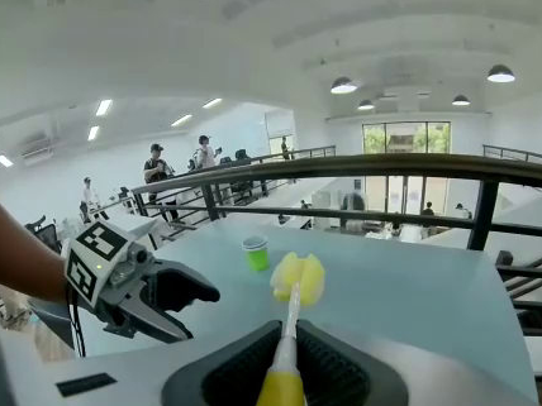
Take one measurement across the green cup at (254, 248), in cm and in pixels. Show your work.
Real size ≈ 10.0 cm
Opposite edges: (253, 235), (257, 269)
Size in pixels = √((257 − 253)² + (269 − 235)²) = 34 px
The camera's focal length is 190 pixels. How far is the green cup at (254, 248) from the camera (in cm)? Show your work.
Depth = focal length × real size ÷ size in pixels = 190 × 10.0 ÷ 34 = 55.9 cm
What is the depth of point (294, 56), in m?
3.535
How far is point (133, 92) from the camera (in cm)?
209.0
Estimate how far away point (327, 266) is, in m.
0.529
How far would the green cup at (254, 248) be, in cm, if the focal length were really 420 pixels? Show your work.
Depth = focal length × real size ÷ size in pixels = 420 × 10.0 ÷ 34 = 123.5 cm
